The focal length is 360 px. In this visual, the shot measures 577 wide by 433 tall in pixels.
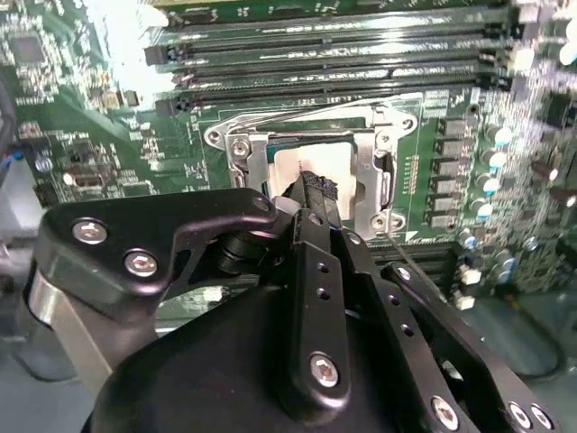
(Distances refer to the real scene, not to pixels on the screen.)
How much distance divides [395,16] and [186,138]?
0.108 m

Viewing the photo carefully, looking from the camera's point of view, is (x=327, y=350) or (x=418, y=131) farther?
(x=418, y=131)

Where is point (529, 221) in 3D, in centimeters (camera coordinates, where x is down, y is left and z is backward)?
(0.4, -13.9, -20.3)

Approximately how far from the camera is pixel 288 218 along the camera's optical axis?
4.88 inches

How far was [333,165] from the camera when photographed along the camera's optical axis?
0.175m

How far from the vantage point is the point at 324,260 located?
0.315 feet

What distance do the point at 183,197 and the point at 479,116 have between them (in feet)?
0.494

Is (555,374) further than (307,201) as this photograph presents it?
Yes

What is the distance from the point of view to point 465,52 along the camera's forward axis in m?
0.156

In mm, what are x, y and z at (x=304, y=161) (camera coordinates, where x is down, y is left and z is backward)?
(-26, -8, -174)

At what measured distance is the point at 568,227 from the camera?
206 millimetres

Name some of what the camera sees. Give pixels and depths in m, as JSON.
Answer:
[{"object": "cpu cover", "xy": [364, 171], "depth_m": 0.172}, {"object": "green motherboard", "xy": [41, 54], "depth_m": 0.154}]

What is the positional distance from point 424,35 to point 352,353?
0.453 ft

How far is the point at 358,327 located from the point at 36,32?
0.174 meters

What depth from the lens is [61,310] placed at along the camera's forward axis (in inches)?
2.61

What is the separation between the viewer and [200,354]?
0.062 metres

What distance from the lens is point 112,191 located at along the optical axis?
18.8cm

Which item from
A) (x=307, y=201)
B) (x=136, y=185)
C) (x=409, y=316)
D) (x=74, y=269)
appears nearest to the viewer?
(x=74, y=269)
